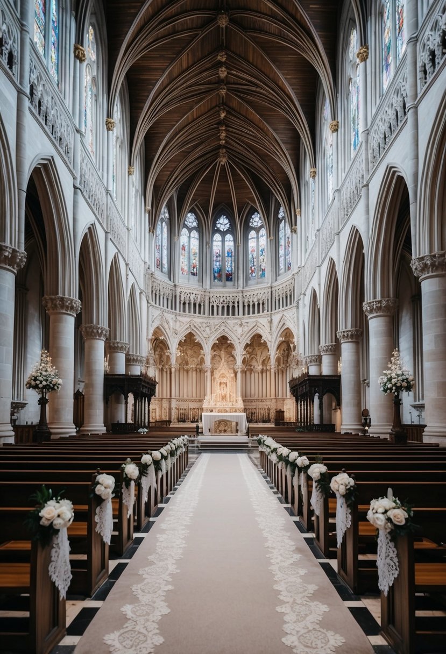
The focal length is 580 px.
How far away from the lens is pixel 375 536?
6.38 m

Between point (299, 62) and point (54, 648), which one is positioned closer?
point (54, 648)

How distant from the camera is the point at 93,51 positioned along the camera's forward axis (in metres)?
23.0

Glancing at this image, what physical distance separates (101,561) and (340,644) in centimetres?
290

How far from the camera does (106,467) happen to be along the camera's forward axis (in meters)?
8.45

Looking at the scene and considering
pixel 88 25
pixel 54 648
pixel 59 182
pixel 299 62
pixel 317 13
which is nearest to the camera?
pixel 54 648

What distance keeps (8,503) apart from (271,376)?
3642cm

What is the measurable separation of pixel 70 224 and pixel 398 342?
55.1ft

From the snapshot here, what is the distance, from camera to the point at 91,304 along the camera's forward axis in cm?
2302

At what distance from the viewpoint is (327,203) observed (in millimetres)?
28141

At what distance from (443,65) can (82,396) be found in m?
20.9

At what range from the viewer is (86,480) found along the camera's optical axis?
23.9 feet

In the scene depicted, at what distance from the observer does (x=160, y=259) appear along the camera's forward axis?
4188 centimetres

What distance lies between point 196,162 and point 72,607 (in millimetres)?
37392

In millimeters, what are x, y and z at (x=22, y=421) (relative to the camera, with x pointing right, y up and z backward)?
(-8403, -3953, -24203)

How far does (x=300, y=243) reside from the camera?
3684cm

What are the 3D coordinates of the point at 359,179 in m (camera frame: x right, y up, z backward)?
(4.92, 5.30, -20.83)

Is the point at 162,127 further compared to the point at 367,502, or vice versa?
the point at 162,127

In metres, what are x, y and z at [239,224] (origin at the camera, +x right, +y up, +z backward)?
(1.25, 7.97, -44.94)

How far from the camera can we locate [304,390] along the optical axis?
1097 inches

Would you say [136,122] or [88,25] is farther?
[136,122]

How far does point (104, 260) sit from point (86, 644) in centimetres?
2006

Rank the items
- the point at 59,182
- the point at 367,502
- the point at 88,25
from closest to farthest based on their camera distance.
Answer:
the point at 367,502 < the point at 59,182 < the point at 88,25
